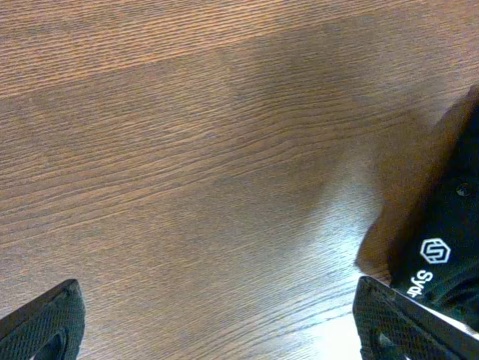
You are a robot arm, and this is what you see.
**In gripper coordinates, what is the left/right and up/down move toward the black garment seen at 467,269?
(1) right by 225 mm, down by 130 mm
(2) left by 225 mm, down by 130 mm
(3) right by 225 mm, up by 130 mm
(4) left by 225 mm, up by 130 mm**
(1)

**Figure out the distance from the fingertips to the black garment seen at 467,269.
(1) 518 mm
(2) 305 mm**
(2)

